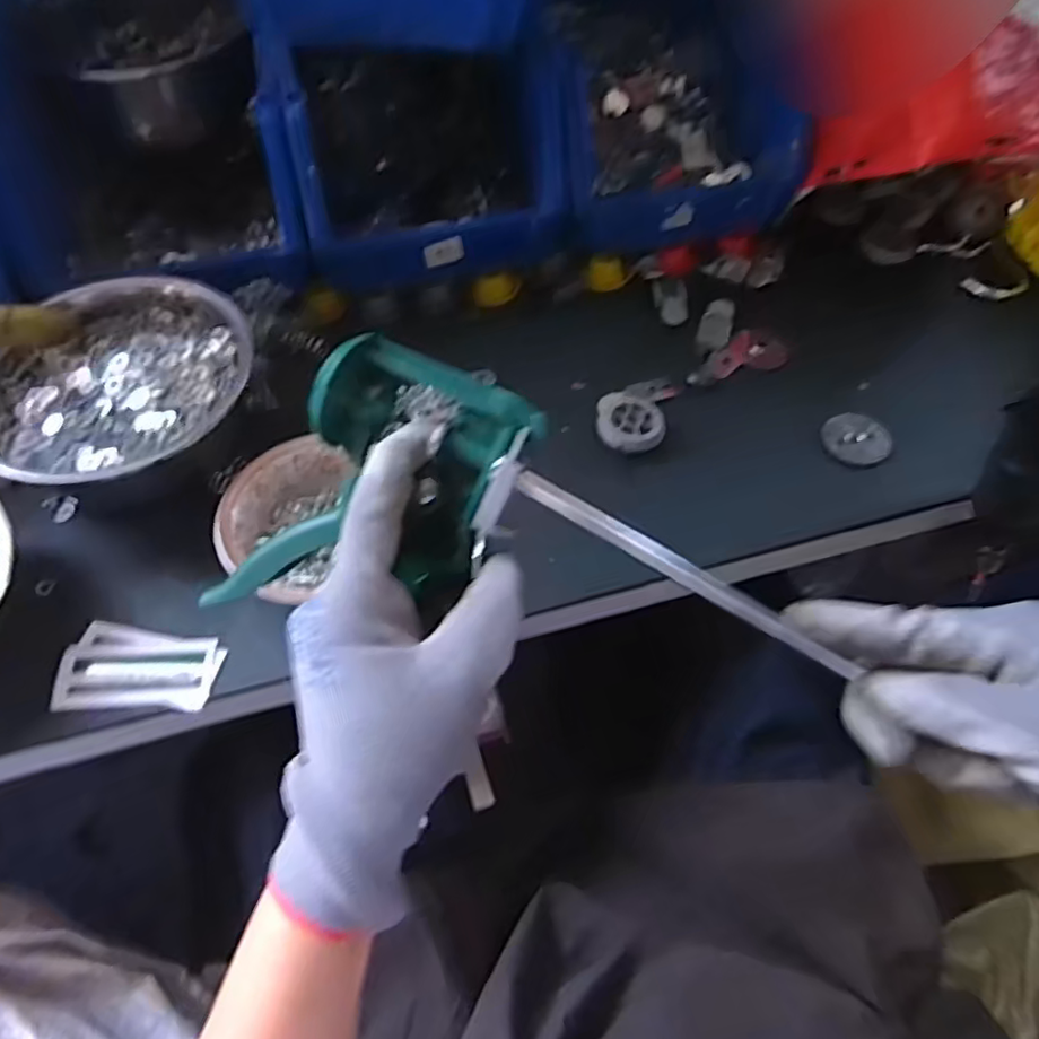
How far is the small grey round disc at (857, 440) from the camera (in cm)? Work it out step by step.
Opposite edges: (820, 440), (893, 440)
Physical span ≈ 5.4 cm
Span in pixels = 893 − 820 = 73 px
Focal length ≈ 700 px
Depth = focal length × physical span / span in pixels = 700 × 5.4 / 73 = 51.8 cm
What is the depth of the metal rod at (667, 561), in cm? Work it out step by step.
Opposite edges: (515, 476), (859, 676)
Physical span ≈ 15.5 cm
Span in pixels = √((859 − 515)² + (676 − 476)²) = 398 px
Depth = focal length × physical span / span in pixels = 700 × 15.5 / 398 = 27.3 cm
